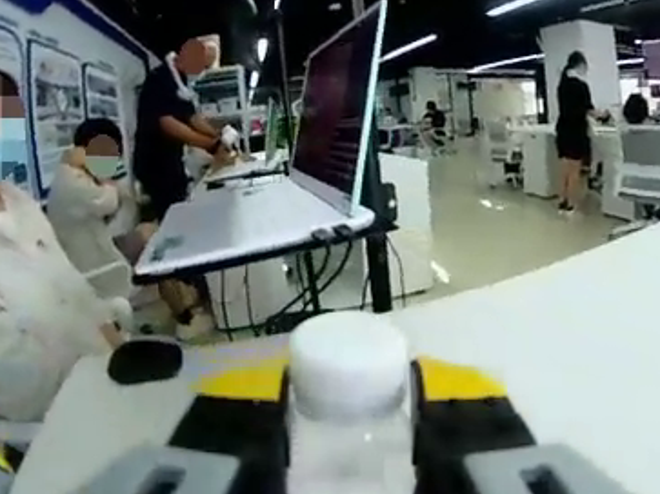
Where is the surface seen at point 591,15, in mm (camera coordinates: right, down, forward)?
(3760, -3190, 3728)

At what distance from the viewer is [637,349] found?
1.030 ft

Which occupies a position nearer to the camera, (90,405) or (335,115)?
(90,405)

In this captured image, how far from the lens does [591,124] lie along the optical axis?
261.8cm

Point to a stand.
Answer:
[297, 180]

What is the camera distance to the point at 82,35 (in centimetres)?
260.4

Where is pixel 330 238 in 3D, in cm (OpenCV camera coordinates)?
(0.0, -0.9, 40.0)

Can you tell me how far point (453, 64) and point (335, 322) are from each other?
5682mm

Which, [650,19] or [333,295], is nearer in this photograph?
[333,295]

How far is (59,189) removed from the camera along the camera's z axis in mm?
1265

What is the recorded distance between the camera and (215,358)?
43.9cm

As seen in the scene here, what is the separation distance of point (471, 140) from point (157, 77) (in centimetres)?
435.0

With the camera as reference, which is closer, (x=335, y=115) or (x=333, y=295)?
(x=335, y=115)

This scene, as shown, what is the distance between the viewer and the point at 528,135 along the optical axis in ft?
12.076

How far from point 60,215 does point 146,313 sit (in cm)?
67.2

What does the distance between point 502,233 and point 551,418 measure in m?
2.972

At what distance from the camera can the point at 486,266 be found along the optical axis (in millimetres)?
2406

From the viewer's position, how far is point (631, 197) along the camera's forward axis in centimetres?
210.4
